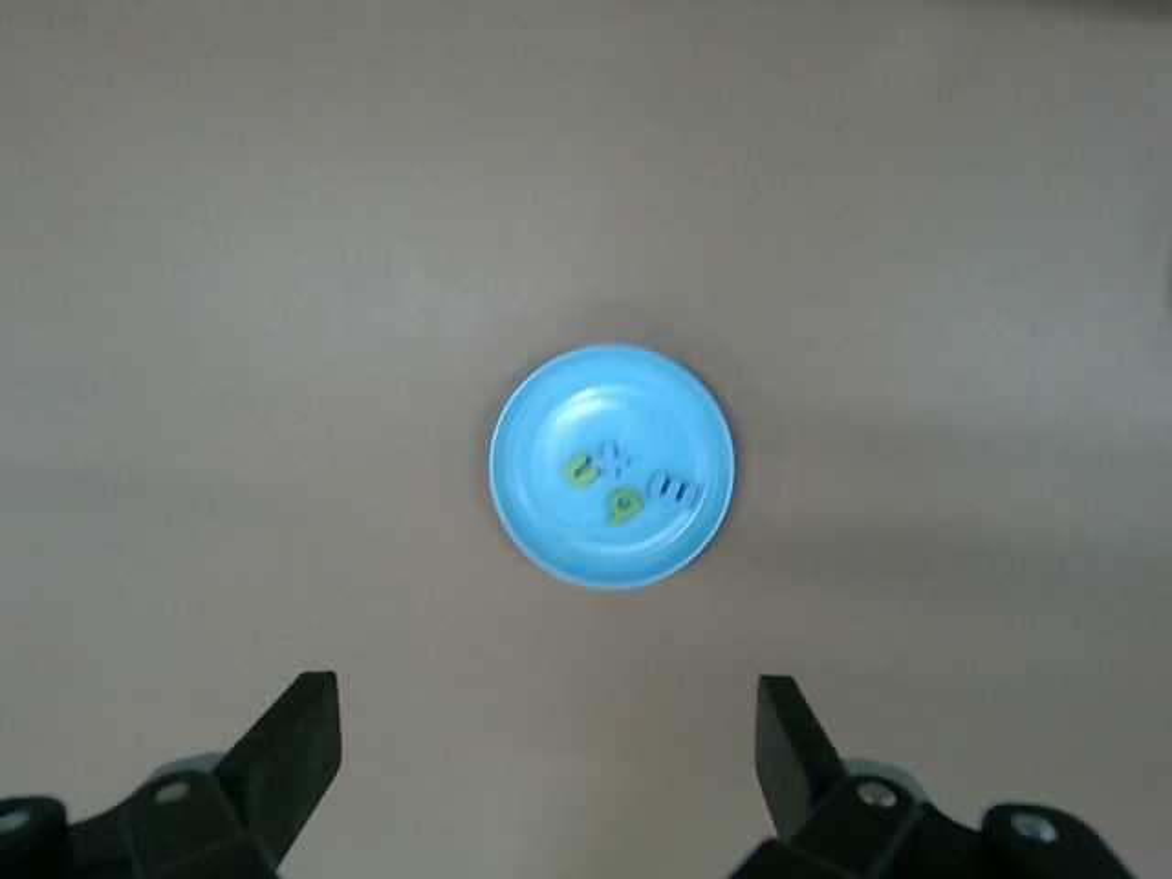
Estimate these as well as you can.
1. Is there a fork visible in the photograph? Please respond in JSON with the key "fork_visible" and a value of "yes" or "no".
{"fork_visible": "no"}
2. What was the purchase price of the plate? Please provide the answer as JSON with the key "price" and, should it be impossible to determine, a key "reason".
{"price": null, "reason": "The purchase price cannot be determined from the photograph."}
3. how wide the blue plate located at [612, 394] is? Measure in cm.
20.3 cm.
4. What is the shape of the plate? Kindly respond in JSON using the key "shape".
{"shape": "round"}
